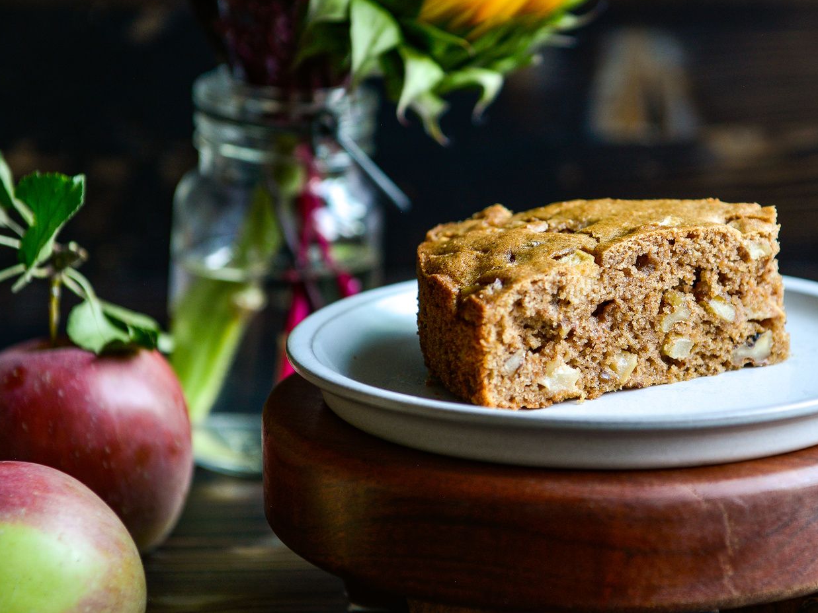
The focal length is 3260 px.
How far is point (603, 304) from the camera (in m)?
1.003
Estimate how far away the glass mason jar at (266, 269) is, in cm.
116.6
